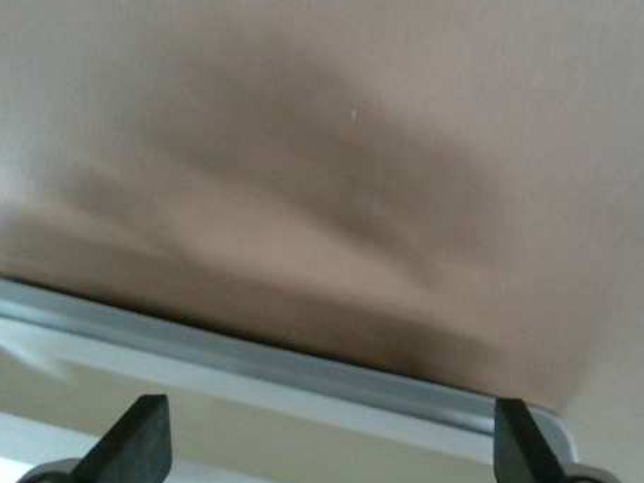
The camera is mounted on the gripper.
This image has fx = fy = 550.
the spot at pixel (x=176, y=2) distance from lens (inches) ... 6.4
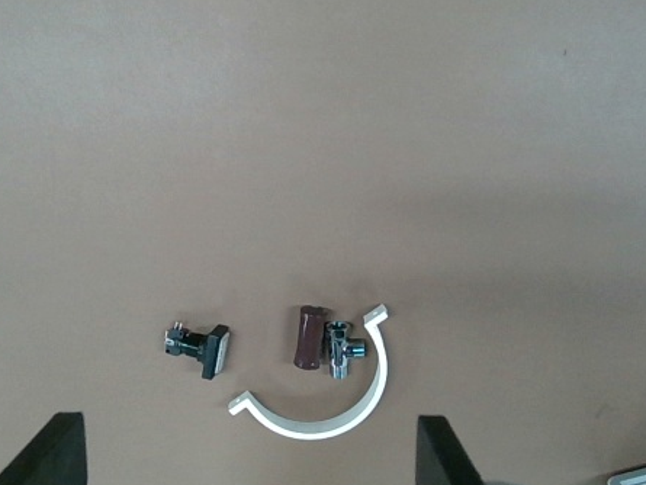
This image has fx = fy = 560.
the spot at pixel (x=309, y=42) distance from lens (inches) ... 21.2
